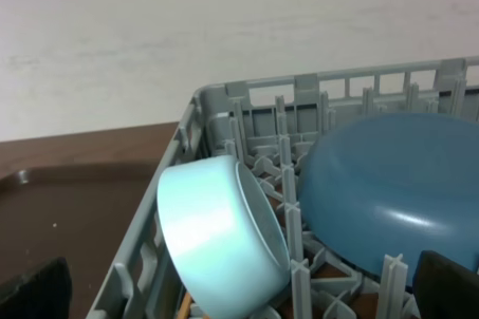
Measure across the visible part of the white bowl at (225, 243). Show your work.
Physical span ≈ 10.2 cm
Edge pixels: (190, 162), (255, 309)
Apparent span = sqrt((255 - 190)^2 + (309 - 162)^2) = 161 px
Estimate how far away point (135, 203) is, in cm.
42.2
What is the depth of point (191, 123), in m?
0.397
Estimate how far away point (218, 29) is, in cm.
55.7
